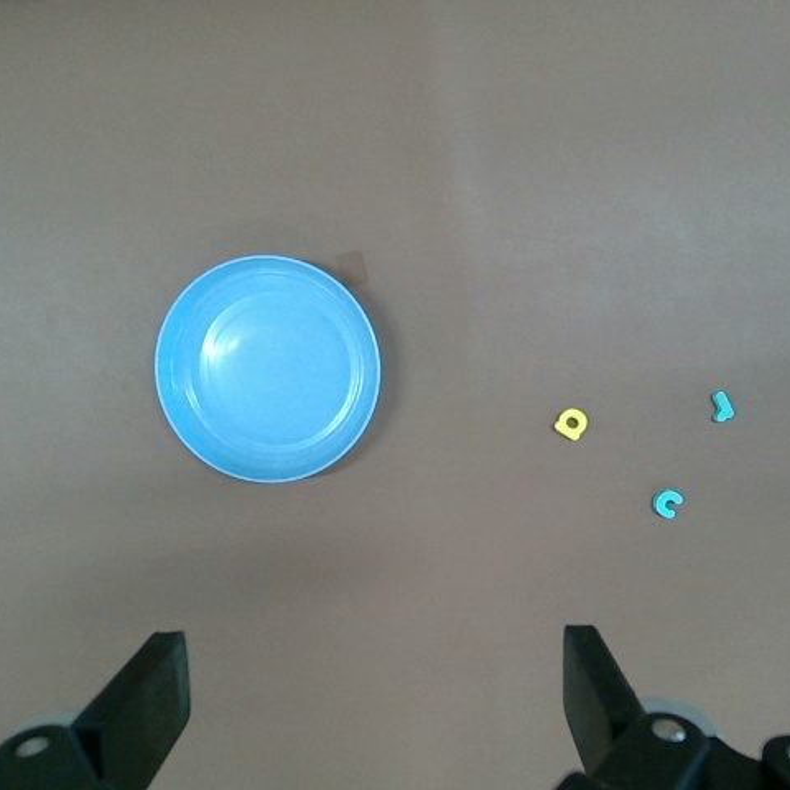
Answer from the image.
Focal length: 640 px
(1) Planning a pinch grasp: is the blue plate narrower than the 0.15 m finger gap? Yes or no?
Solution: no
(2) Tell me how far into the scene the blue plate sits, measured from the camera. Measure in m.
Solution: 0.575 m
